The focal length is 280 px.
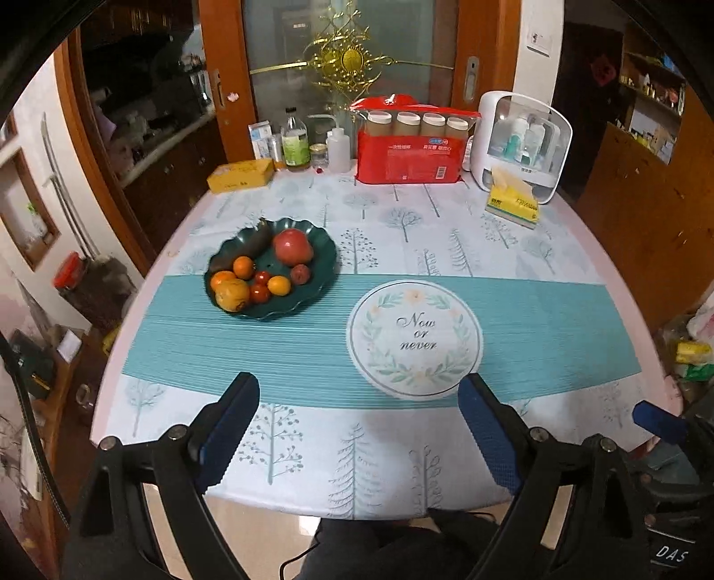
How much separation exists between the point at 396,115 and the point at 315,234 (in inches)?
13.56

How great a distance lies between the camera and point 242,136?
0.708 metres

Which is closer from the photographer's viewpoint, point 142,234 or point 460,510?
point 460,510

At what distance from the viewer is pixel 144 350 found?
36.9 cm

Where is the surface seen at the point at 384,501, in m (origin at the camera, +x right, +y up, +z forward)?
(0.033, -0.226, 0.252)

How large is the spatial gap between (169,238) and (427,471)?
1730 mm

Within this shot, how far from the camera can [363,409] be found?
1.065 feet

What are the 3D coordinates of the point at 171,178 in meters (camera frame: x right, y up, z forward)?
(-1.143, 0.769, 1.289)

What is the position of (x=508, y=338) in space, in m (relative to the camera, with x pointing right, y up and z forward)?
(0.239, -0.057, 0.380)

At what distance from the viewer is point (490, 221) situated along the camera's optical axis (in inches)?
22.32

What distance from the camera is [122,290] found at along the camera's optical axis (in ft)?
3.758

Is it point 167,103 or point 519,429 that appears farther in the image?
point 167,103

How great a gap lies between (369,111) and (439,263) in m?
0.373

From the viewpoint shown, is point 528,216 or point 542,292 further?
point 528,216

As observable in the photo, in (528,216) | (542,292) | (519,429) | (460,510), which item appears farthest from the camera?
(528,216)

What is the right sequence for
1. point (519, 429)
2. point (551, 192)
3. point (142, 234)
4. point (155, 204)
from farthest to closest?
point (155, 204) → point (142, 234) → point (551, 192) → point (519, 429)

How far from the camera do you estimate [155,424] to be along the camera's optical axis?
11.59 inches

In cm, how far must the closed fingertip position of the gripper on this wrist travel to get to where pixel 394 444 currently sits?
21.8

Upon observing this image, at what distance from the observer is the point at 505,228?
0.553 metres

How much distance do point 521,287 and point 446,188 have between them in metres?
0.357

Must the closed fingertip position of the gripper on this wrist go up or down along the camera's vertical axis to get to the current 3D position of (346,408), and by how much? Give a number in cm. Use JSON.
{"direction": "down", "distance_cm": 9.7}

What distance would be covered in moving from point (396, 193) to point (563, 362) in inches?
20.59

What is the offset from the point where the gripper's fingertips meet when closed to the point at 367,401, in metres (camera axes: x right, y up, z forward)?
(0.015, -0.090, 0.200)

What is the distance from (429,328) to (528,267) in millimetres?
277

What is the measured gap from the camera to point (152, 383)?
33.5 cm

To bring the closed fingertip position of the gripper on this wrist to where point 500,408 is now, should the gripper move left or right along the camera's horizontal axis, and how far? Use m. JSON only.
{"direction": "right", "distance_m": 0.051}

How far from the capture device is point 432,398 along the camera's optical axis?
33.1 cm
